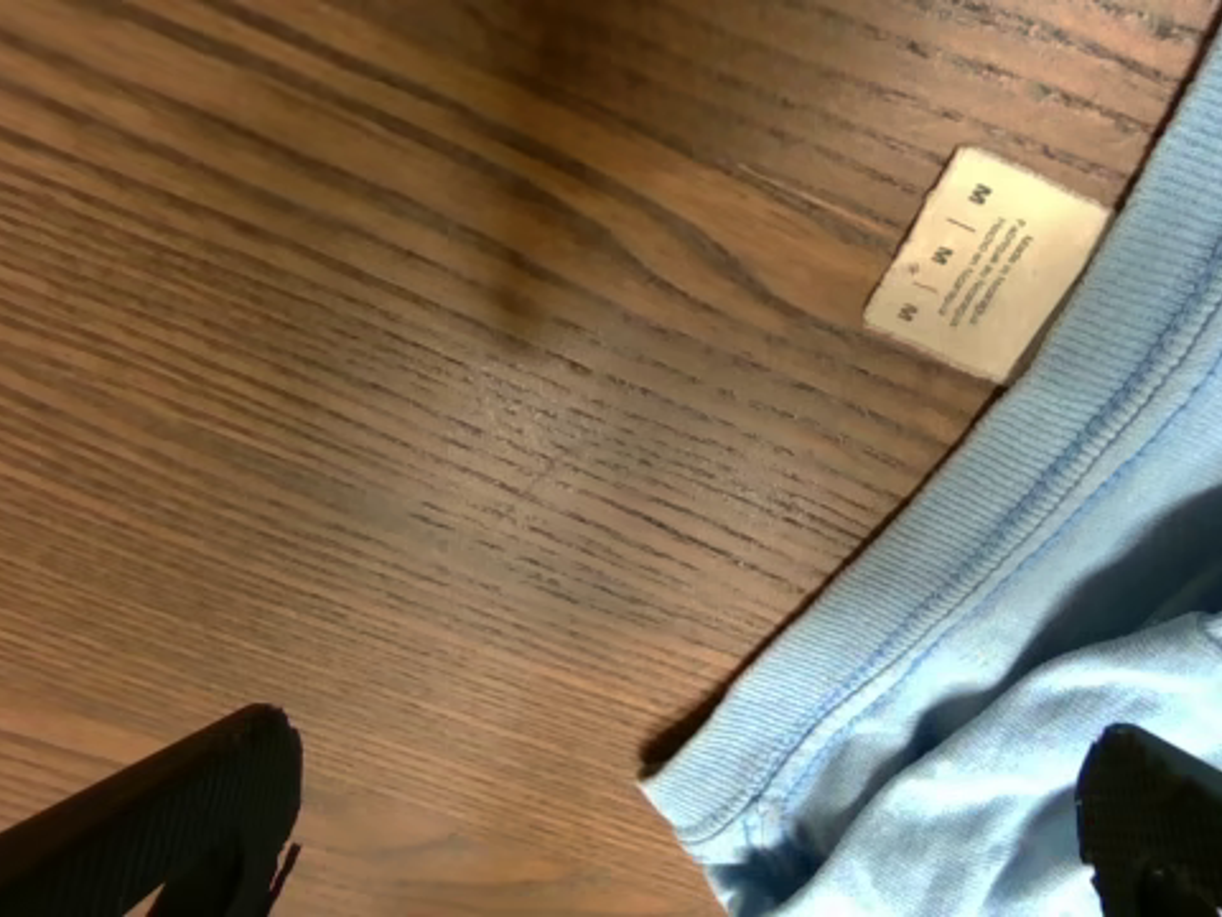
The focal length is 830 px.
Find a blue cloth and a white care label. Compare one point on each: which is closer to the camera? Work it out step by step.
Blue cloth: at (1192, 559), depth: about 13.3 cm
White care label: at (1001, 243), depth: about 10.8 cm
Compare the depths: 10.8 < 13.3
Answer: white care label
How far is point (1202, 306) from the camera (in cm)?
11.0
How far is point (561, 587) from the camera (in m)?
0.15
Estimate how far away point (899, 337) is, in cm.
11.6
